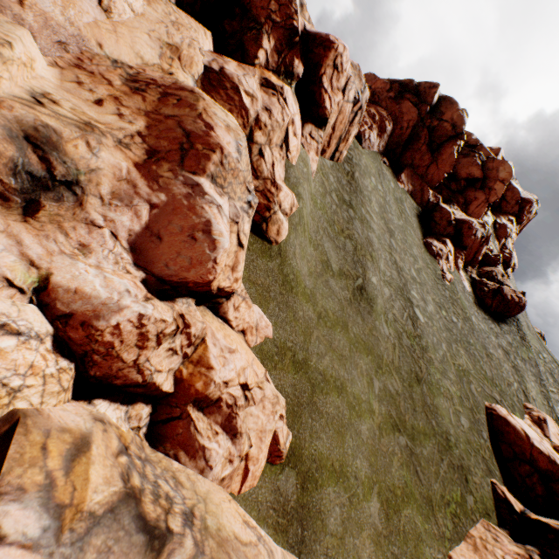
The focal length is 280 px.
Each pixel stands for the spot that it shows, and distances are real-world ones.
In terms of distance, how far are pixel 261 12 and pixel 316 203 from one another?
10.3 meters

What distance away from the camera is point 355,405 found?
14.5m

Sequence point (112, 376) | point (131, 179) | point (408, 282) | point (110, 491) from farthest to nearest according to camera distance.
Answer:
1. point (408, 282)
2. point (131, 179)
3. point (112, 376)
4. point (110, 491)

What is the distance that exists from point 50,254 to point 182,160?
12.2 ft

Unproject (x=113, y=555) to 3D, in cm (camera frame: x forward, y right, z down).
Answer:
(384, -228, 380)

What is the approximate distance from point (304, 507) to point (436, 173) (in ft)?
137

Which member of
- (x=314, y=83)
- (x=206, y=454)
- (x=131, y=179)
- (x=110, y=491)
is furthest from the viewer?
(x=314, y=83)

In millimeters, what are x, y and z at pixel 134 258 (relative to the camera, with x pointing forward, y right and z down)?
(6230, -3222, -477)

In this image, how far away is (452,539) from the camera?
15.2m

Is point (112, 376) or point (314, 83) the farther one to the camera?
point (314, 83)

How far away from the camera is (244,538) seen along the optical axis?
596 cm

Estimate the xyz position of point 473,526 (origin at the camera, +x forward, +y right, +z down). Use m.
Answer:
(16.44, 11.43, 14.51)

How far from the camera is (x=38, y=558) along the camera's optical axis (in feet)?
10.1

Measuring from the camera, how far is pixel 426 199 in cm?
3825

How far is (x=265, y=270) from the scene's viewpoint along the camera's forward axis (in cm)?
1238

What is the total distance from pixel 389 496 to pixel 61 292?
16.6 metres

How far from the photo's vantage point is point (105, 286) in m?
5.44

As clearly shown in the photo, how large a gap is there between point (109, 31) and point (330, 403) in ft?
51.7

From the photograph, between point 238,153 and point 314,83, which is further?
point 314,83

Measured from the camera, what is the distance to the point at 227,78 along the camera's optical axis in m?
11.6

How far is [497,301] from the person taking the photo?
37.0 m

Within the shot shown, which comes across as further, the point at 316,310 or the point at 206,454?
the point at 316,310

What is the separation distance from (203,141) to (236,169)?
1079 mm
